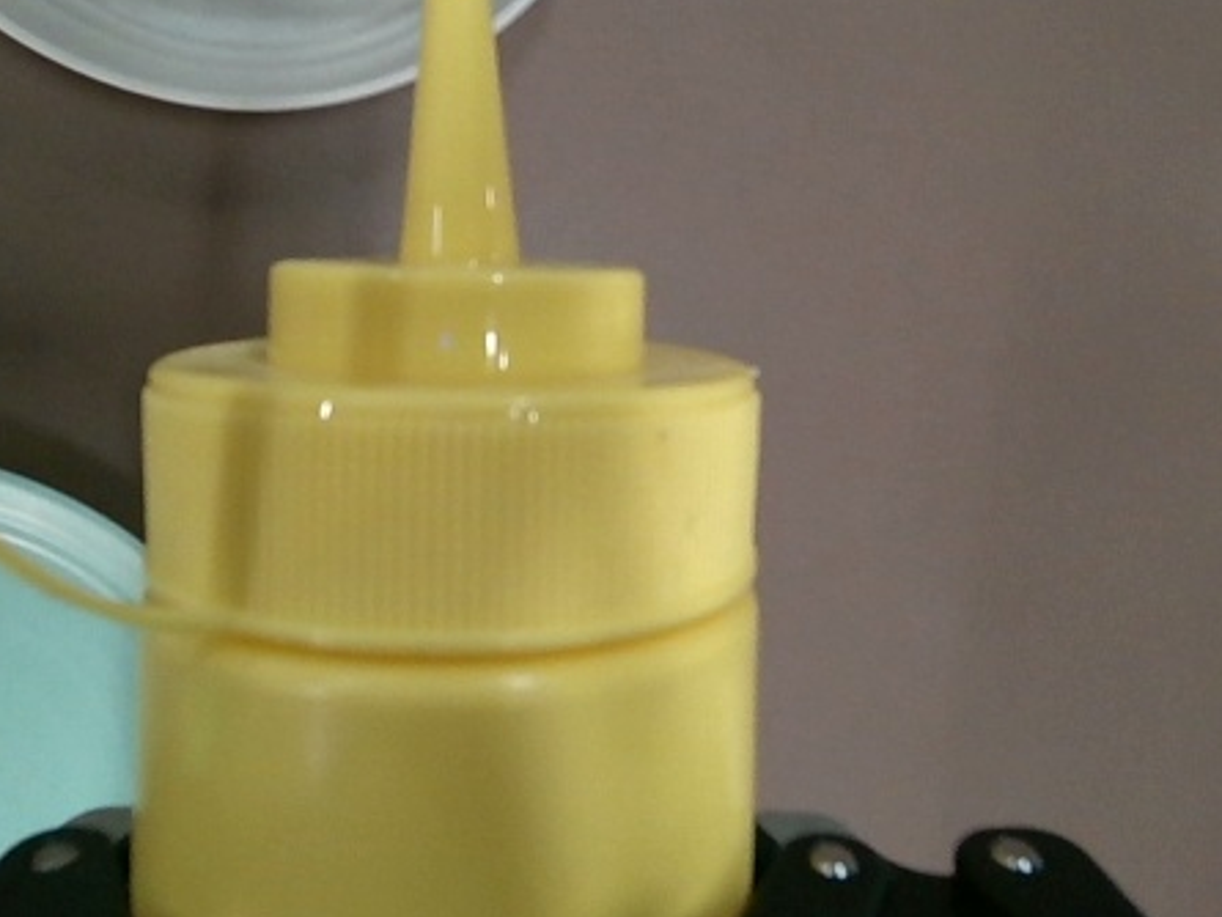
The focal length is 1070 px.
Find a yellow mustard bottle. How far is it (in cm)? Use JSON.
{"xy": [457, 783], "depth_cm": 7.8}
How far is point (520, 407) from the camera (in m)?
0.080
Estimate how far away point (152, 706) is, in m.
0.086
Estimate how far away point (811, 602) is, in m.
0.334
